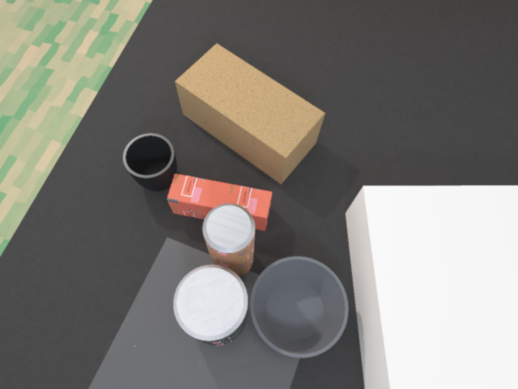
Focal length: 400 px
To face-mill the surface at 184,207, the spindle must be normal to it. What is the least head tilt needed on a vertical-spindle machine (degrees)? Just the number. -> 90
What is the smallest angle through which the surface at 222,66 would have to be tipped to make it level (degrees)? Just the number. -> 0
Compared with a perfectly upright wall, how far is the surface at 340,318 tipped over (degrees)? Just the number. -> 18
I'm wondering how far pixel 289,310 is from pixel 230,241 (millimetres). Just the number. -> 153
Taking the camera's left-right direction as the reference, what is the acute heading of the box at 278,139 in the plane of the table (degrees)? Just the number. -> 38
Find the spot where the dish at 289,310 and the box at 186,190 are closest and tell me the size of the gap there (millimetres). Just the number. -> 53
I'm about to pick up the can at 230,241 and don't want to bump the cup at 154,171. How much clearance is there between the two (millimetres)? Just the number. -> 101
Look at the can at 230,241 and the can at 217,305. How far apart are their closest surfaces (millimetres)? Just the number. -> 8
